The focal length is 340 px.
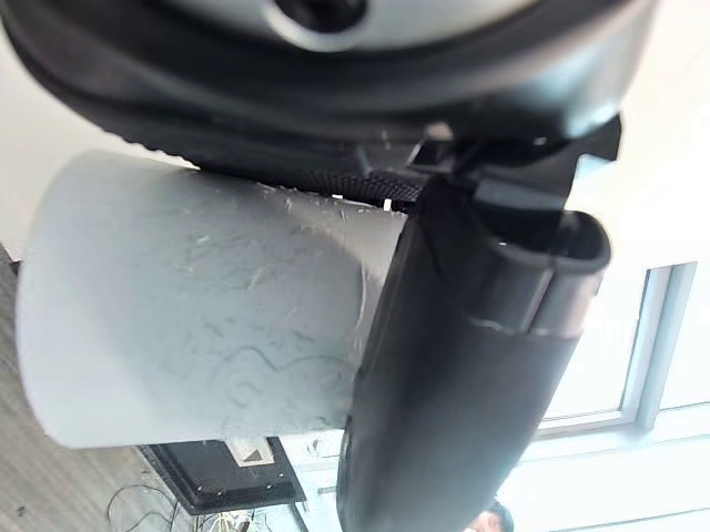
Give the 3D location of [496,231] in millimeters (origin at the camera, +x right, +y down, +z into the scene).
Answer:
(21, -8, 56)

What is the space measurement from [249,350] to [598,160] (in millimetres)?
84

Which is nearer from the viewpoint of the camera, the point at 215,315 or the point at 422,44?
the point at 422,44

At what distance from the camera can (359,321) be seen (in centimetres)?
8.7

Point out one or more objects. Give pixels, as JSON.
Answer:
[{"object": "cup", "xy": [200, 300]}]

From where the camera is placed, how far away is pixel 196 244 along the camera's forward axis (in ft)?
0.271

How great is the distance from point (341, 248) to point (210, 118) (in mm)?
44

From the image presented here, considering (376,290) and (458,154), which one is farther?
(376,290)

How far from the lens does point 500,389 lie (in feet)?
0.207

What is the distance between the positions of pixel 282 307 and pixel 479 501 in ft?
0.208

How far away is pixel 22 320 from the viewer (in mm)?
72

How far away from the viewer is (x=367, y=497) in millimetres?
76

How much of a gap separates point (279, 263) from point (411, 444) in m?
0.053

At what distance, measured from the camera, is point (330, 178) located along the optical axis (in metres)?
0.081

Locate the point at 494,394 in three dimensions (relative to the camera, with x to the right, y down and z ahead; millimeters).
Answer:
(23, 22, 64)

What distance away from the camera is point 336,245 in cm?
8.9

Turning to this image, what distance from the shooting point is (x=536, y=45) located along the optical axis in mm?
45
